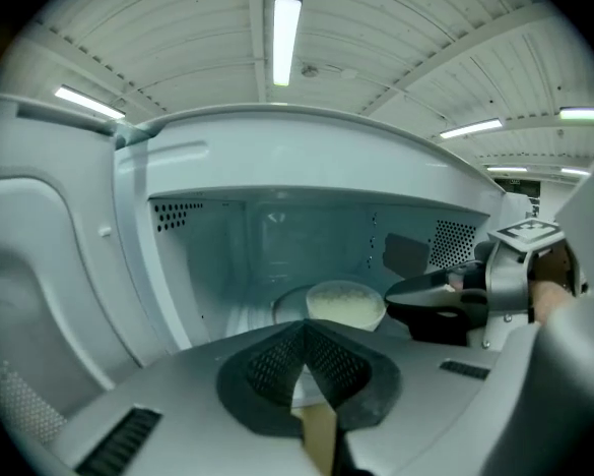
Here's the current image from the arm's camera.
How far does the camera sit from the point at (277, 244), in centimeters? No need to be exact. roughly 34cm
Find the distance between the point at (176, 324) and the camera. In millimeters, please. roughly 76mm
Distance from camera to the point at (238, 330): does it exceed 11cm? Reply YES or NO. YES
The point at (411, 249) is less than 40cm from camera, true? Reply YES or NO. YES
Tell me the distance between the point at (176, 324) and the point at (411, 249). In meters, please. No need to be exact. roughly 0.31m
